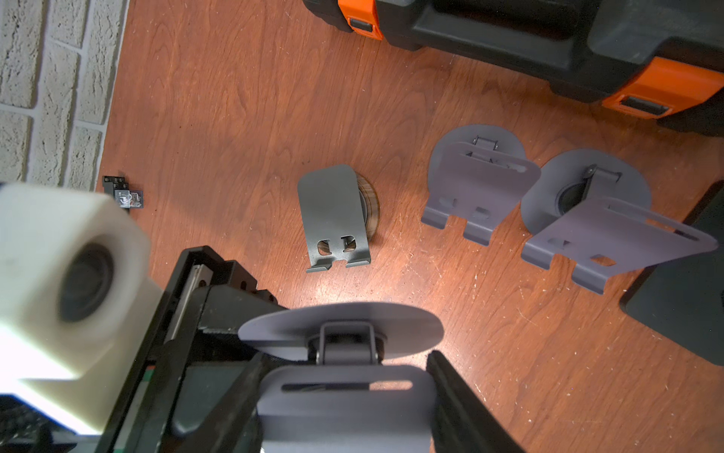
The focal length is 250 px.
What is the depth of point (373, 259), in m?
0.285
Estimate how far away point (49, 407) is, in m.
0.078
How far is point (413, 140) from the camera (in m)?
0.262
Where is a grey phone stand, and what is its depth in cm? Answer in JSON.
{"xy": [481, 173], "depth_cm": 17.4}
